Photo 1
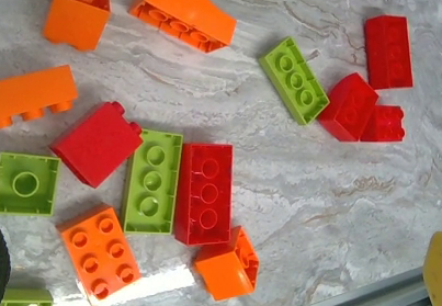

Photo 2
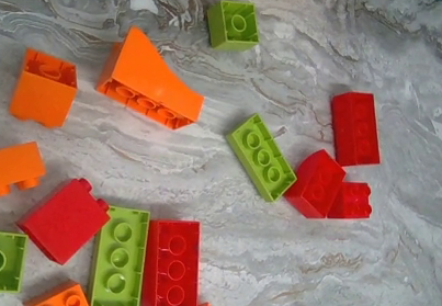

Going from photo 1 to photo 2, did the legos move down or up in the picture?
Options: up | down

down

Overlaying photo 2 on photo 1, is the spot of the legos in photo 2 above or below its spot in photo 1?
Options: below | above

below

